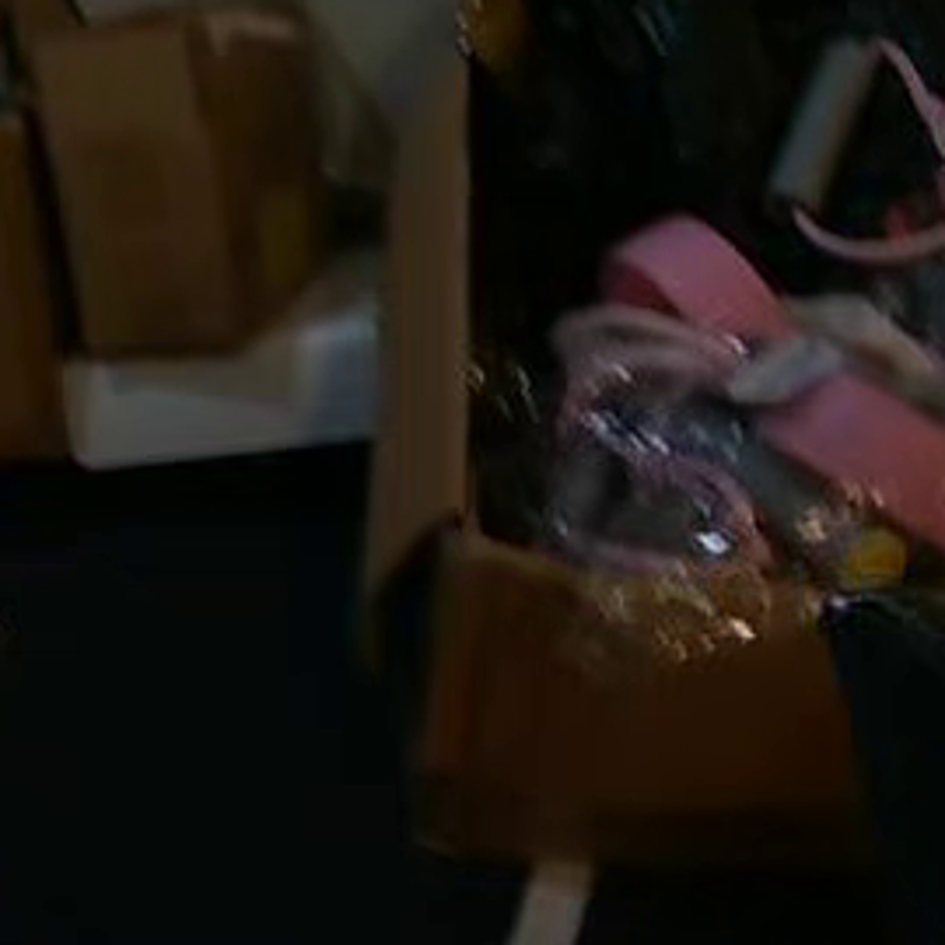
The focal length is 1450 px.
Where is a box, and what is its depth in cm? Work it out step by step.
Position in the image: (180, 113)
Edges: (169, 13), (206, 347)
Size in pixels = √((206 − 169)² + (347 − 13)²) = 336 px
True size ≈ 22.2 cm
Depth = focal length × true size / size in pixels = 1450 × 22.2 / 336 = 95.8 cm
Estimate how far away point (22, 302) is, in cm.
99.7
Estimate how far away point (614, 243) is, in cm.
81.5
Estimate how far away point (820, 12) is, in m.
0.809
